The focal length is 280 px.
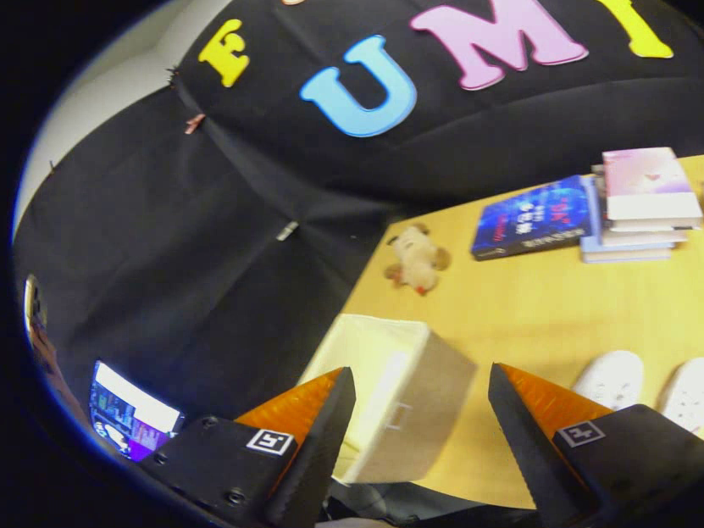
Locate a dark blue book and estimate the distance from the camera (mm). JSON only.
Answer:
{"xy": [534, 217], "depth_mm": 465}

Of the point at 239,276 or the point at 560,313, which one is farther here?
the point at 239,276

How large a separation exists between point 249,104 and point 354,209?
0.677m

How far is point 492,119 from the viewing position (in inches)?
22.12

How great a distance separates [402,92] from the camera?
2.034 feet

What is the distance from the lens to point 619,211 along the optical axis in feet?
0.904

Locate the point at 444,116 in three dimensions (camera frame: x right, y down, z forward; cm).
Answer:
(22.5, -46.4, 62.6)

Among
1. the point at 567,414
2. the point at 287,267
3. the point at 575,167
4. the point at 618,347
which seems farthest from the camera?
the point at 287,267

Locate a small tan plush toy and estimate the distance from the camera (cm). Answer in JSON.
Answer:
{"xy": [415, 258], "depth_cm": 63.8}

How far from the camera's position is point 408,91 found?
61.1cm

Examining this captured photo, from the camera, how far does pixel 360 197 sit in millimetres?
1025

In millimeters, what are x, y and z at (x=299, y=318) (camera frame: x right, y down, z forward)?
(-222, 249, 1107)

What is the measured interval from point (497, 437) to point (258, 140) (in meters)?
1.268

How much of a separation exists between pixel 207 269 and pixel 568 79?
1335 millimetres

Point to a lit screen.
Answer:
(124, 414)

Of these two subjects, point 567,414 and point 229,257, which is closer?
point 567,414

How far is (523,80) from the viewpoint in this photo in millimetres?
431

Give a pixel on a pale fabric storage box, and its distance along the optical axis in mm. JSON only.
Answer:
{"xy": [401, 384], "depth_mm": 284}

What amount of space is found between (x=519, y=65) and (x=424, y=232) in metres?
0.613

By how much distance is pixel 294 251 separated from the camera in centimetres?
117.7

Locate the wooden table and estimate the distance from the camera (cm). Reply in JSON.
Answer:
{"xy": [591, 309], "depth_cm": 30.5}

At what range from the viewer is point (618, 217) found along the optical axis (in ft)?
0.895
